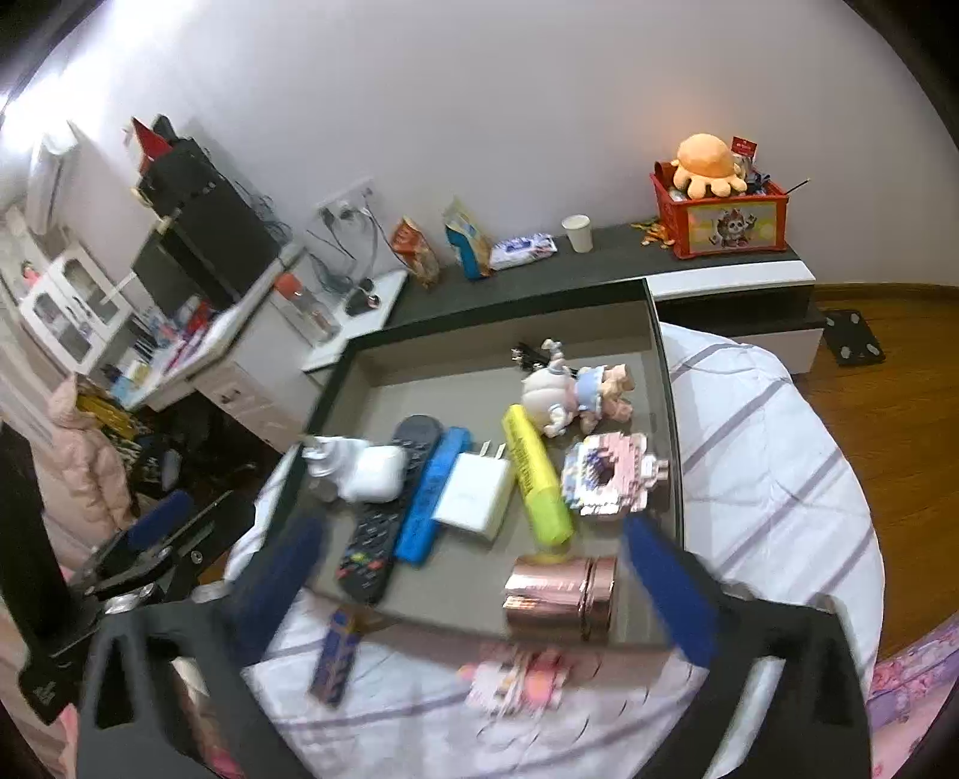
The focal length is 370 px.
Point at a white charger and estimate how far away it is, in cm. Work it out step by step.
Pixel: (474, 498)
Edges: (463, 529), (489, 457)
Size in the image = √((489 − 463)² + (529 − 457)²) = 77 px
True size ≈ 5.0 cm
Depth = focal length × true size / size in the image = 370 × 5.0 / 77 = 24.0 cm
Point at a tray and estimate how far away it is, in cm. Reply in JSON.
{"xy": [448, 369], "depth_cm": 33.8}
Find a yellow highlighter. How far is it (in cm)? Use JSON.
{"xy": [547, 512], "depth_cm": 20.4}
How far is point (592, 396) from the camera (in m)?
0.219
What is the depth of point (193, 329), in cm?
110.5
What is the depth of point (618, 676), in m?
0.149
